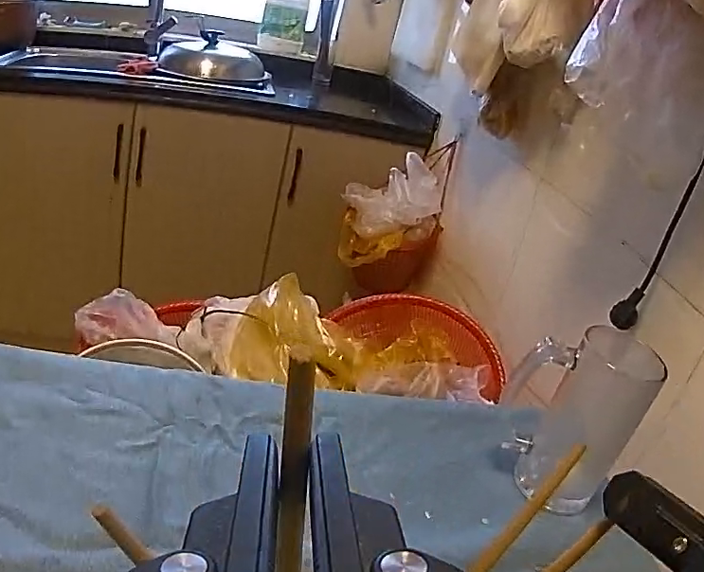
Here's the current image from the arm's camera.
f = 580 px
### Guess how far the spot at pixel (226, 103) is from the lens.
126.9 centimeters

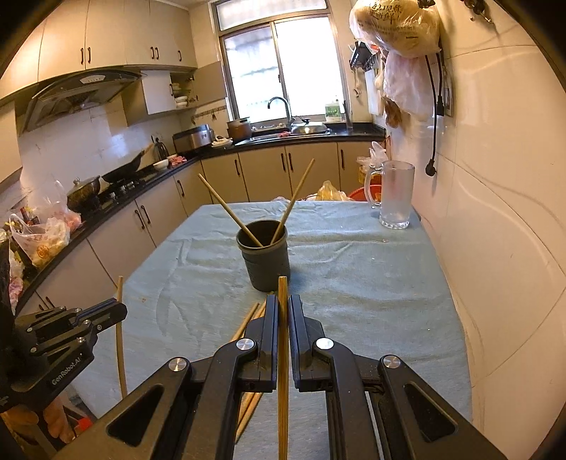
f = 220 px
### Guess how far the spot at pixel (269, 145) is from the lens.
145.4 centimeters

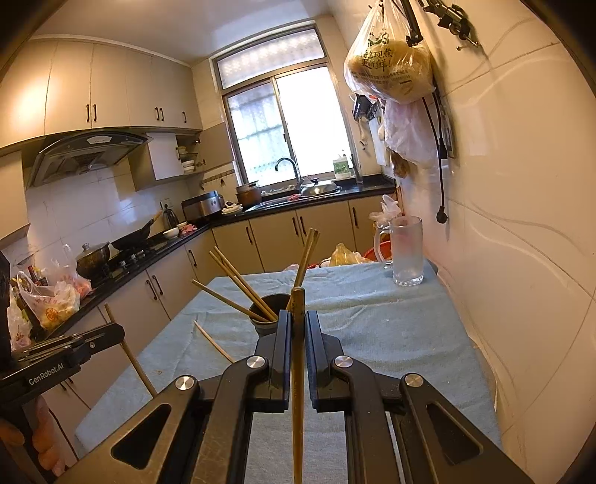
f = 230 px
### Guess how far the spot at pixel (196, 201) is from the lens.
169.6 centimeters

